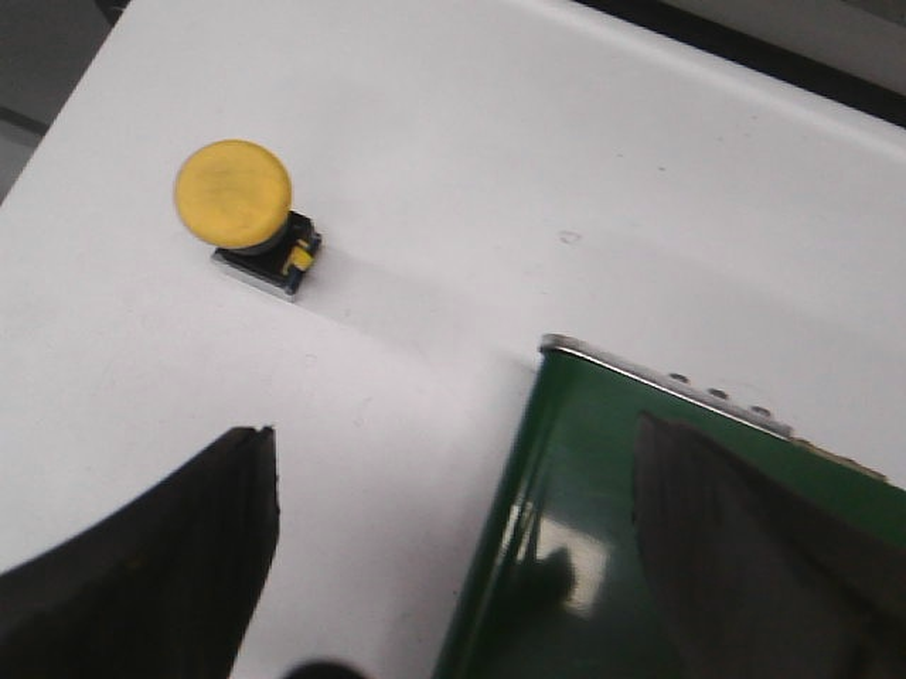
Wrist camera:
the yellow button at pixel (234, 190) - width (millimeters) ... 37
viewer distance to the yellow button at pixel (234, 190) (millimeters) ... 231
